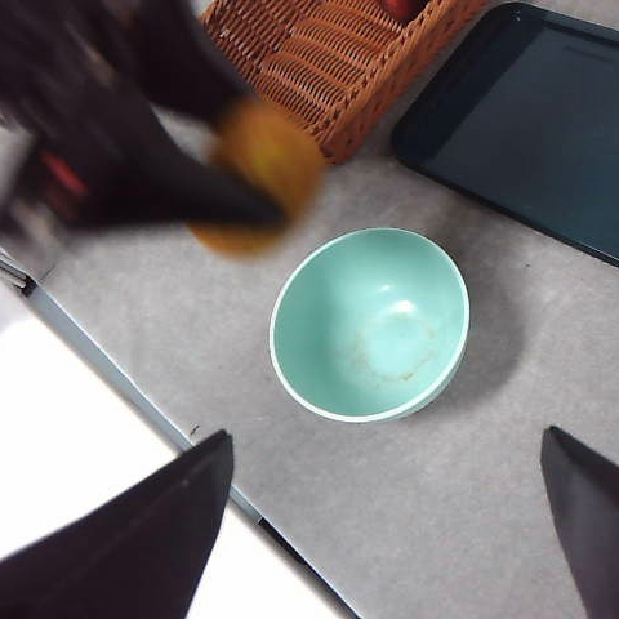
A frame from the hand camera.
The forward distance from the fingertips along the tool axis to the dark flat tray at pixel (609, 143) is 29.9 centimetres.
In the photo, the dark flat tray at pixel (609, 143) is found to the right of the gripper.
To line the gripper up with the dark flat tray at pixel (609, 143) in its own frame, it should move 14.8 centimetres right and 3.3 centimetres up.
